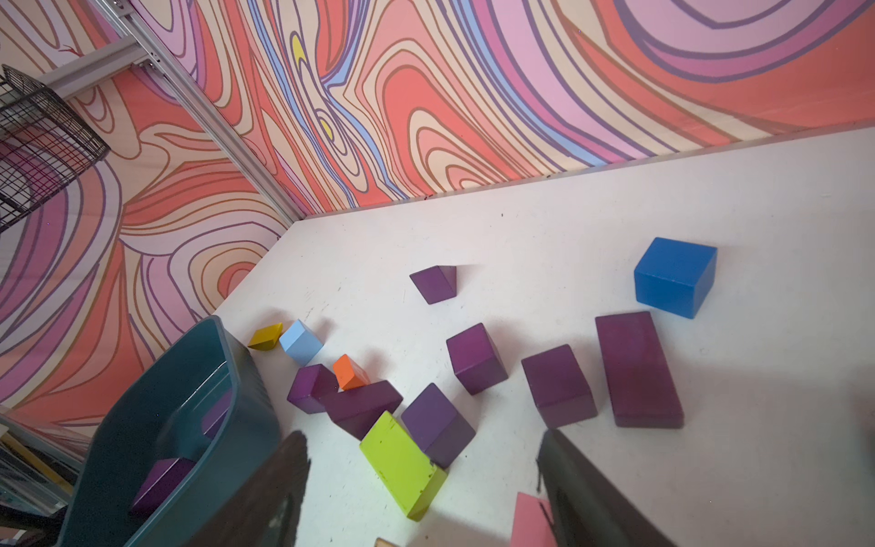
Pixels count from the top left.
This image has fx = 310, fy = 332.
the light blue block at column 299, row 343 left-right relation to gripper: left
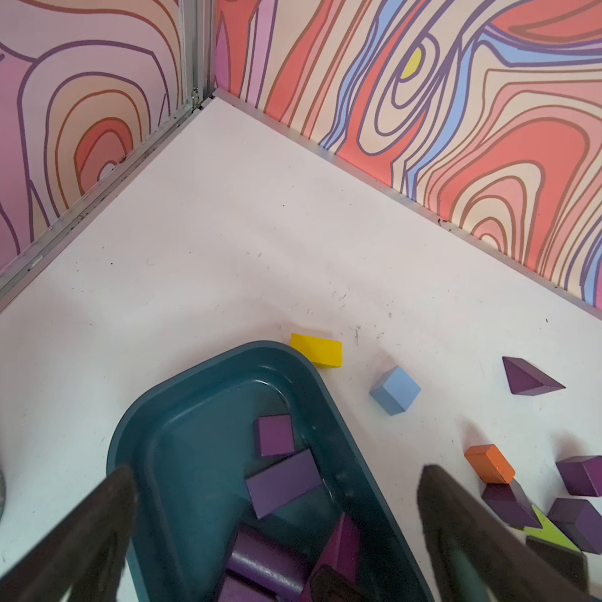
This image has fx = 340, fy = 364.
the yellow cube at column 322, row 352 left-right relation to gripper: right
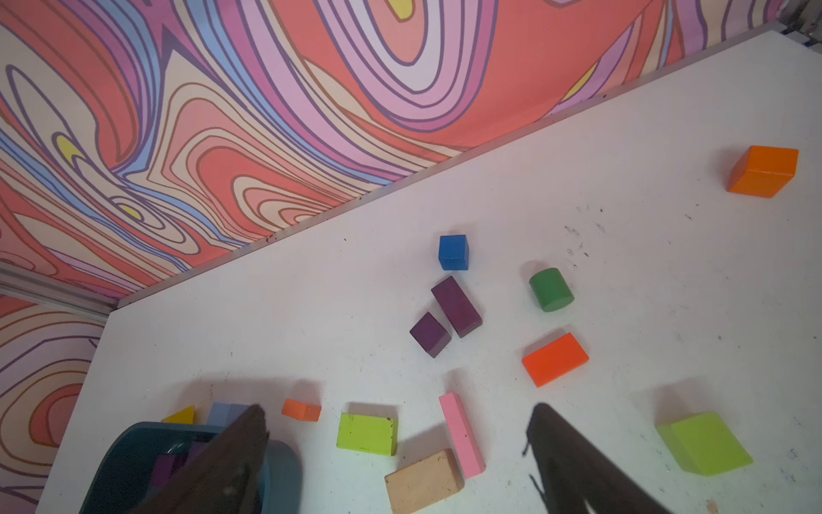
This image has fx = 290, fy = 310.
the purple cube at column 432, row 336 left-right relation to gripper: right
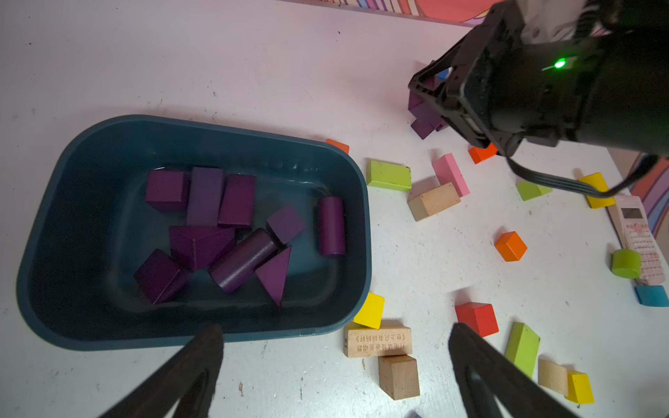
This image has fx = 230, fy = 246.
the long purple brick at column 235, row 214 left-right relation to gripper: left
